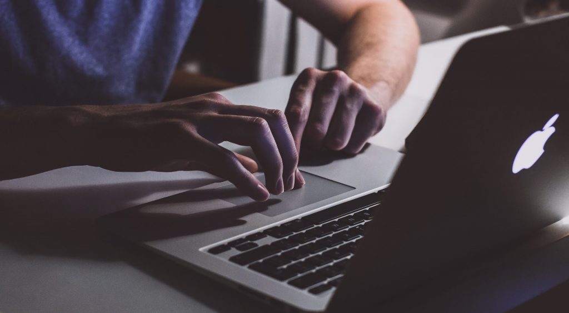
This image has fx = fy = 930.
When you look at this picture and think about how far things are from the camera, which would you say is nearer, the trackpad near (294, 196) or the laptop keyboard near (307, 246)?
The laptop keyboard
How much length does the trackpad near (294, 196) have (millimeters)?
129 millimeters
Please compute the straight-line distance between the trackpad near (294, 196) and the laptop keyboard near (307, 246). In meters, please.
0.137 meters
